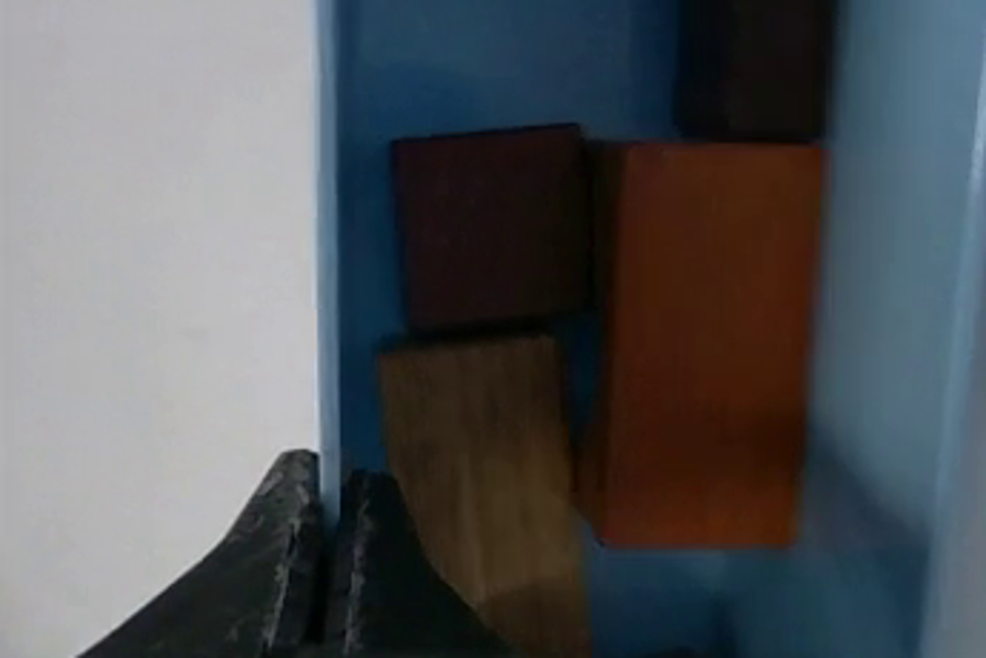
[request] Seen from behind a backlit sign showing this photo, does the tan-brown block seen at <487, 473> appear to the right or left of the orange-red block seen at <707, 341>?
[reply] right
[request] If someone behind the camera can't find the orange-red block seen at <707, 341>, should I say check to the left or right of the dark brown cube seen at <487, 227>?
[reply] right
